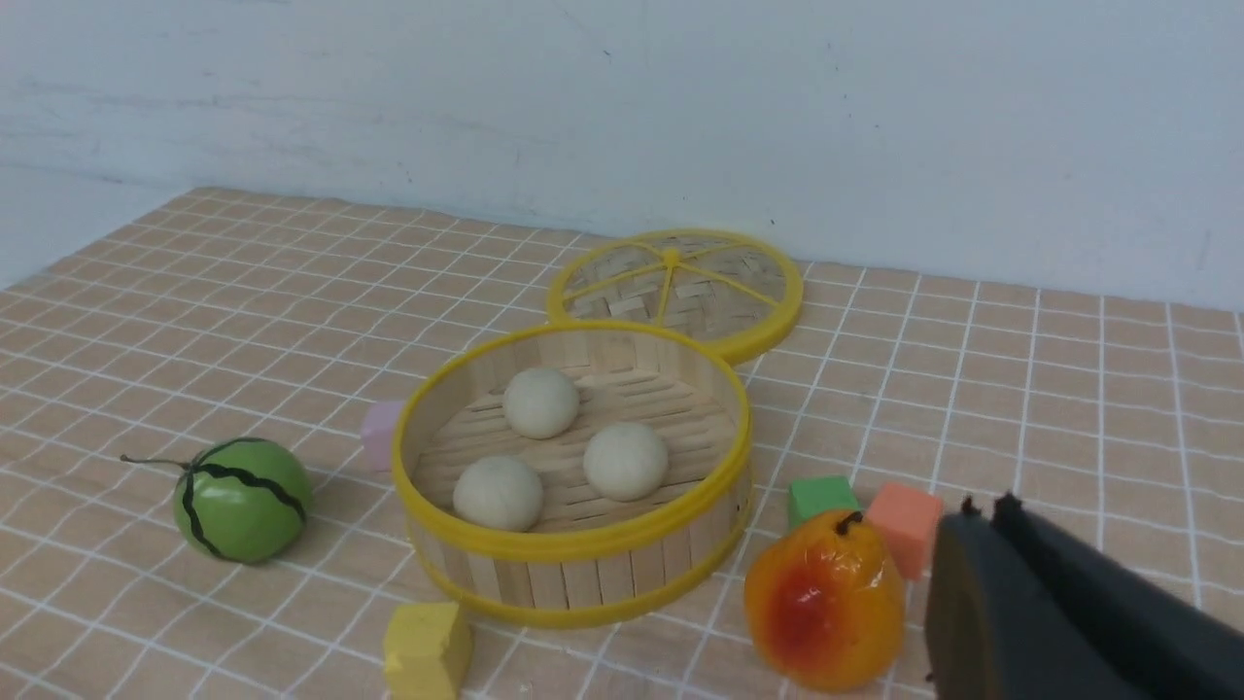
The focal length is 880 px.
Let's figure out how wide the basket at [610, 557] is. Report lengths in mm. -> 207 mm
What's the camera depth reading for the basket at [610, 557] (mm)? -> 460 mm
